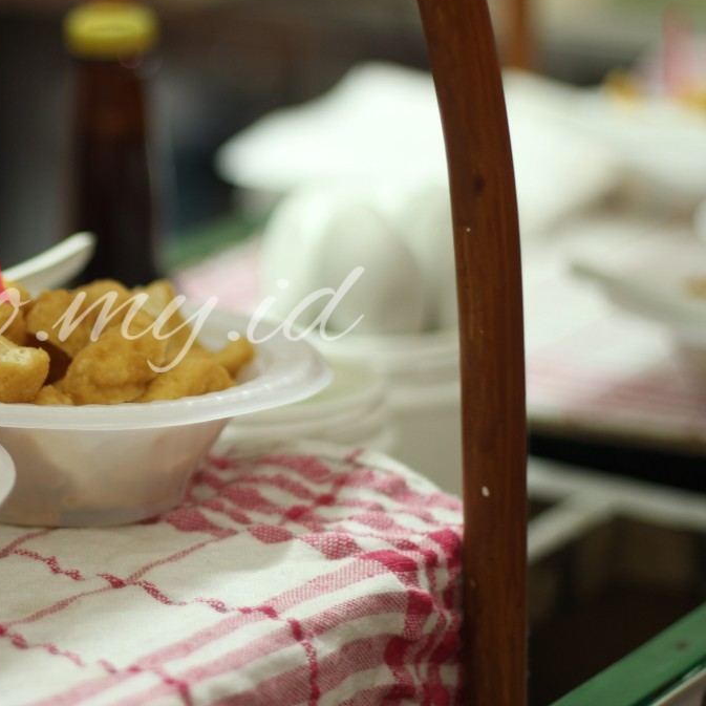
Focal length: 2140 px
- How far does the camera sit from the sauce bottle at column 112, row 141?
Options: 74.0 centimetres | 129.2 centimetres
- 74.0 centimetres
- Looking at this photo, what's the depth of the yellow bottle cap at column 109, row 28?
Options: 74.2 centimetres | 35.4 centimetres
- 74.2 centimetres
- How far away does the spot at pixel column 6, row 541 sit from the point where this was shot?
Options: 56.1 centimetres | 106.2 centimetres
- 56.1 centimetres
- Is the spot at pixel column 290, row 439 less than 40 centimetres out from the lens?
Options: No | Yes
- No
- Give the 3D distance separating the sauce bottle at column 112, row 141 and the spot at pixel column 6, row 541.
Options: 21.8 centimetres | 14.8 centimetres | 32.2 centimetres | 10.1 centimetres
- 21.8 centimetres
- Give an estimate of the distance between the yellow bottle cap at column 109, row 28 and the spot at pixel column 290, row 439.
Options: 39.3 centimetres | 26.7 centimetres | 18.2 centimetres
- 18.2 centimetres
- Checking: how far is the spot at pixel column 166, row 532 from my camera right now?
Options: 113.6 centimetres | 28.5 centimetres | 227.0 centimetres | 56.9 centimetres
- 56.9 centimetres
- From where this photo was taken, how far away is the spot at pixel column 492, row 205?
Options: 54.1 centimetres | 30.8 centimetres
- 54.1 centimetres
